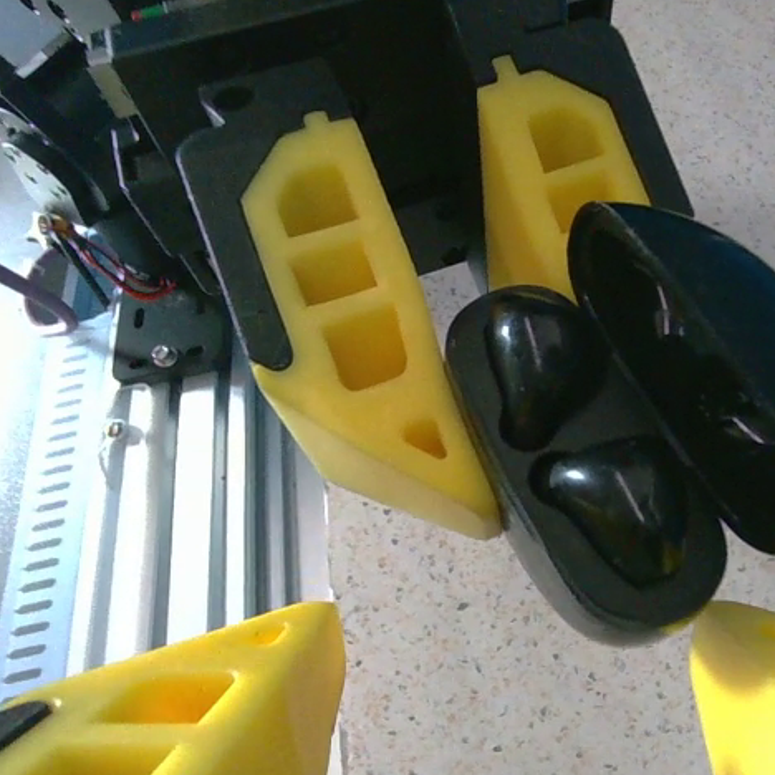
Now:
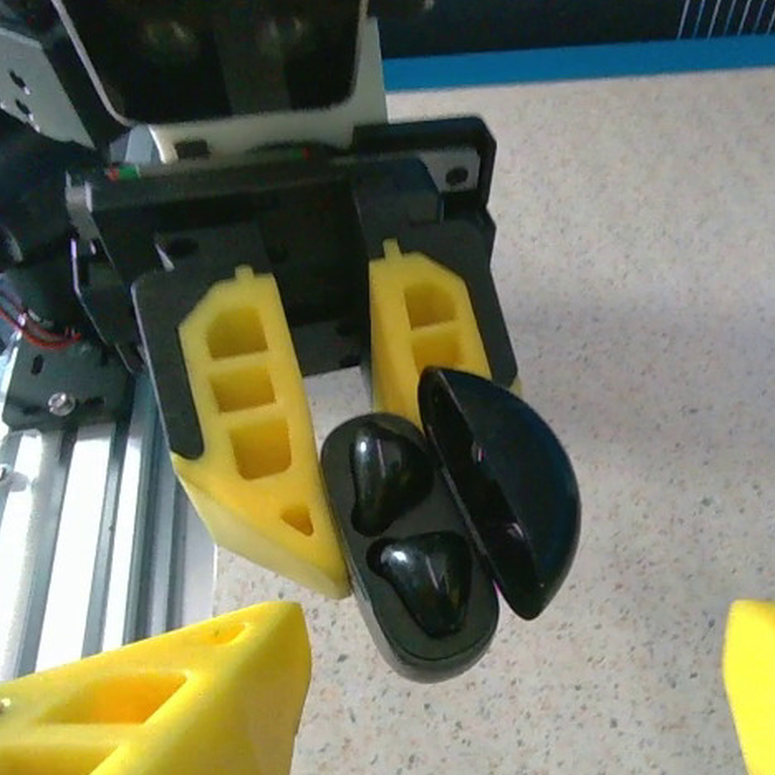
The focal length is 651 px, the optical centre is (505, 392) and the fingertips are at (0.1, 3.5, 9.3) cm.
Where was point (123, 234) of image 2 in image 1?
[164, 102]
